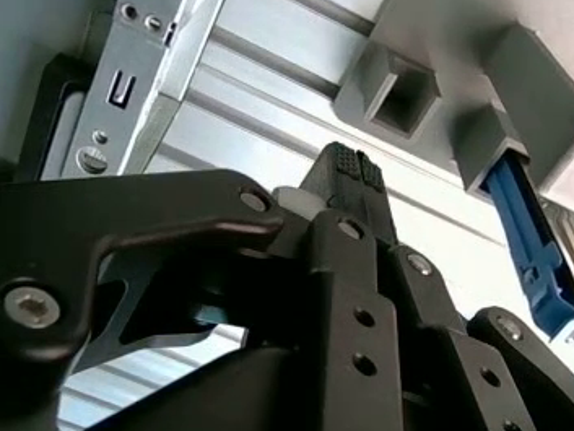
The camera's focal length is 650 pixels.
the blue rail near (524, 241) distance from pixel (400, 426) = 227mm
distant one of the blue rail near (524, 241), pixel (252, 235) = the blue rail near (524, 241)
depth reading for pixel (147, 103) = 192mm
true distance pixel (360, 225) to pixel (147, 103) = 92mm
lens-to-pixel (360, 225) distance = 129mm
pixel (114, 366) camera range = 501mm
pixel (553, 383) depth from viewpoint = 106mm
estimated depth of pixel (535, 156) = 243mm
